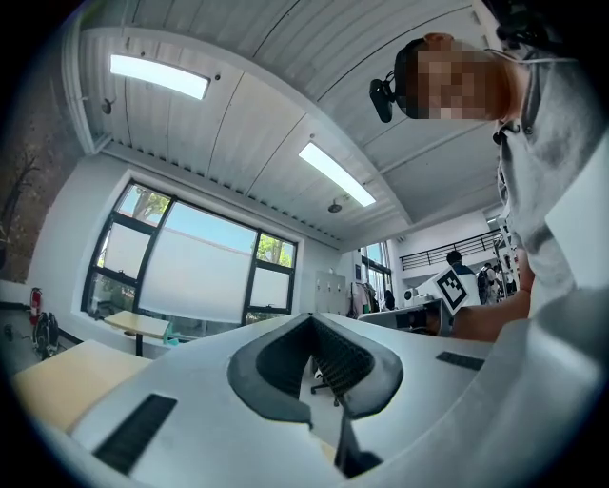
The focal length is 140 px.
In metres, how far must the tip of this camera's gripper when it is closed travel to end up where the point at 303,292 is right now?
2.727

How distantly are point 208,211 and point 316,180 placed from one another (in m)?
1.940

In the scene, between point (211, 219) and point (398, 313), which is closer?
point (398, 313)

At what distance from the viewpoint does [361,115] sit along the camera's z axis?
112.5cm

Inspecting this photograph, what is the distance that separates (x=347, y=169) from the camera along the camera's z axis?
1.767 meters

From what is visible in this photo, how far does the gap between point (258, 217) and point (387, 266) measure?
698.4 centimetres

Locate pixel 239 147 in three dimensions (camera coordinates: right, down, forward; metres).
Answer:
(-0.858, -1.209, 1.494)

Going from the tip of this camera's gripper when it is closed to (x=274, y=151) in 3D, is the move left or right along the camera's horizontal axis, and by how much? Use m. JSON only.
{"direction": "left", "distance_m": 0.423}

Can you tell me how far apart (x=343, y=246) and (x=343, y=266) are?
1.801 feet

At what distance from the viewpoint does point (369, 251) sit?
5.820m

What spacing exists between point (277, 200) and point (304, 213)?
60.4cm

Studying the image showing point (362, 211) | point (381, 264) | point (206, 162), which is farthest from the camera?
point (381, 264)

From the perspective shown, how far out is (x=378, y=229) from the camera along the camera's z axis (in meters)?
3.071

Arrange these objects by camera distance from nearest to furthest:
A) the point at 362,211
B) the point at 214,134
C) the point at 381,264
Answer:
the point at 214,134
the point at 362,211
the point at 381,264

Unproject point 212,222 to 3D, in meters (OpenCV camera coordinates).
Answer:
(-1.716, -0.389, 2.294)

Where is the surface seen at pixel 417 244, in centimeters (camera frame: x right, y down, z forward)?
(628.3, 1.7, 713.8)

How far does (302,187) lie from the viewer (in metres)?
2.153

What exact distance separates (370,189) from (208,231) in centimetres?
278.3

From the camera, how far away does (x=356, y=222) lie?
298.4 centimetres

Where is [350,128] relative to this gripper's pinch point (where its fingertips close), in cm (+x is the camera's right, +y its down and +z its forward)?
(44.9, -130.4, 116.0)

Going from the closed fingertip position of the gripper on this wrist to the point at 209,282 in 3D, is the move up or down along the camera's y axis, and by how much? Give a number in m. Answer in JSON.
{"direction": "down", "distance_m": 0.569}

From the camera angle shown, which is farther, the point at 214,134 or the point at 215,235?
the point at 215,235

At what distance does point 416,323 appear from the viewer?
158 millimetres

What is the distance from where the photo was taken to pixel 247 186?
84.72 inches

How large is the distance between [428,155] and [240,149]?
240.7 centimetres

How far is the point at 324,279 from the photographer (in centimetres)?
263.1

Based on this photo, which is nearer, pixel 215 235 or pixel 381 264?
pixel 215 235
